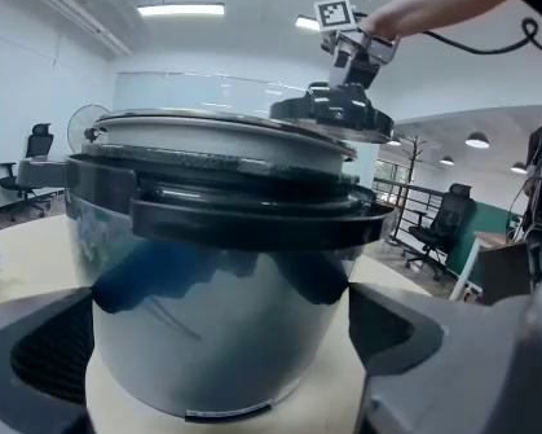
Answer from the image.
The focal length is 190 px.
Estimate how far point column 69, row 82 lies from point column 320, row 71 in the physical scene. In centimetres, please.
463.2
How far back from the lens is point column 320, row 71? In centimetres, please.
331.7
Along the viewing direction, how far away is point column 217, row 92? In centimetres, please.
316.1
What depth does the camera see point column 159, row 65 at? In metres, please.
2.753
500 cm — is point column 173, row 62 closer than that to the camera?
Yep.
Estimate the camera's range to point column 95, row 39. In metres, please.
1.776
